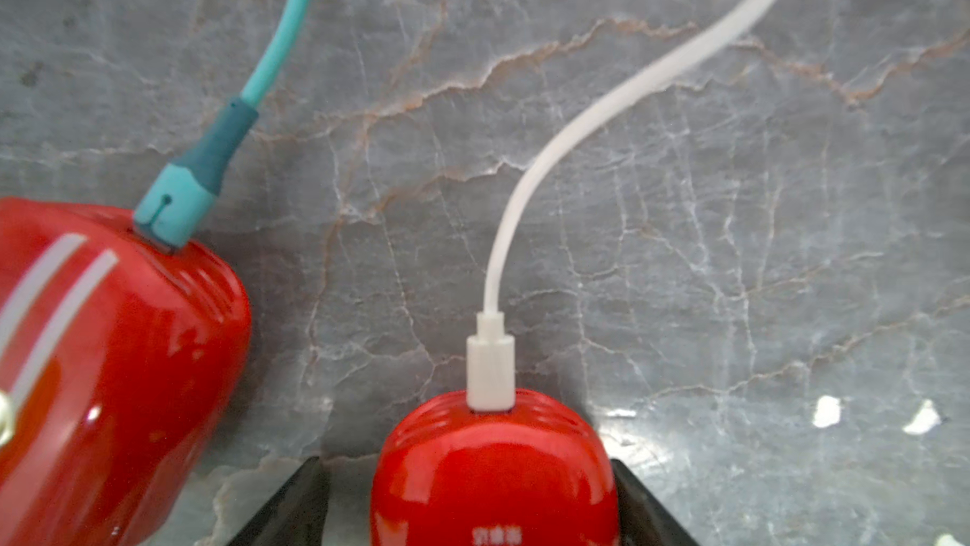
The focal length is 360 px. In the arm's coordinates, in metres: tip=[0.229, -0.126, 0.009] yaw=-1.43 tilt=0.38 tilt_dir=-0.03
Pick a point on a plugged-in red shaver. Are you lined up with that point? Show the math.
Plugged-in red shaver: pixel (493, 504)
Where the gripper would land: (465, 479)
Error right in the image: about 0.003 m
Error up in the image: about 0.015 m, ignoring height (the point only appears below the landing spot because of the viewpoint)
Image right, in the arm's axes = (cos(yaw), sin(yaw)) = (cos(-1.43), sin(-1.43)) = (0.140, -0.990)
Image up, in the arm's axes = (-sin(yaw), cos(yaw)) = (0.990, 0.140)
Move = error right * image right + error up * image up = 0.003 * (0.140, -0.990) + 0.015 * (0.990, 0.140) = (0.015, -0.001) m
New position = tip + move = (0.229, -0.126) + (0.015, -0.001) = (0.244, -0.127) m
Length of the move = sqrt(0.015^2 + (-0.001)^2) = 0.015 m
Lined up (within 0.02 m)? 0.015 < 0.02, so yes
